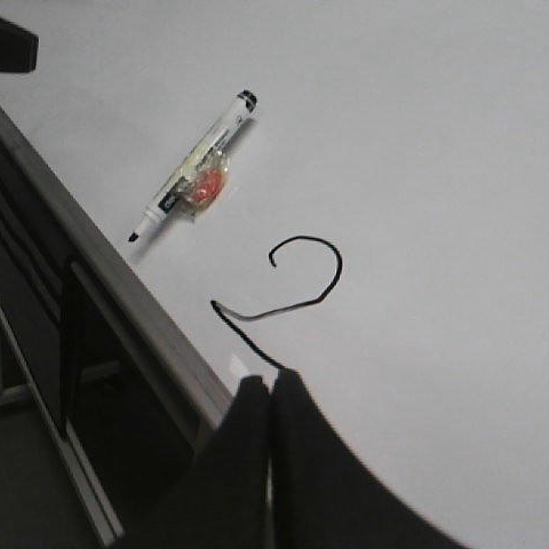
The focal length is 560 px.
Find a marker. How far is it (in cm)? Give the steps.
Pixel: (241, 108)
Opposite edges: (130, 241), (252, 94)
Apparent span = √((252 − 130)² + (241 − 94)²) = 191 px
True span ≈ 13.4 cm
Depth = focal length × true span / apparent span = 560 × 13.4 / 191 = 39.3 cm
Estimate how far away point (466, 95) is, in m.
0.34
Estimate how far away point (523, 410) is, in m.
0.24
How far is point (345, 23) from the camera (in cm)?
42.0
